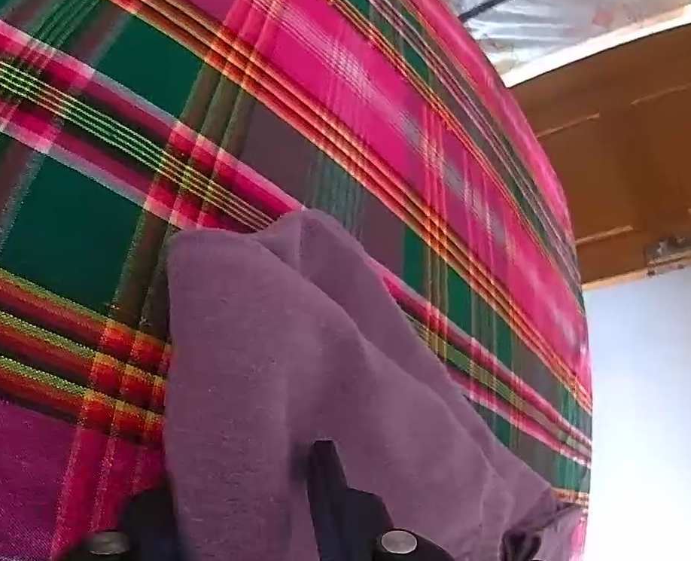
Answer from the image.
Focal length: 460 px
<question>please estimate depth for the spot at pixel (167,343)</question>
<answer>0.13 m</answer>
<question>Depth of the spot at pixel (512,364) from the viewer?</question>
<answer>0.34 m</answer>
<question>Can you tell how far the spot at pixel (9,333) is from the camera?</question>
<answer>0.09 m</answer>
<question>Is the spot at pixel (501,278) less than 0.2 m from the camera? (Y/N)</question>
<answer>N</answer>
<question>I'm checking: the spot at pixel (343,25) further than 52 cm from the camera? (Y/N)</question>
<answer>N</answer>
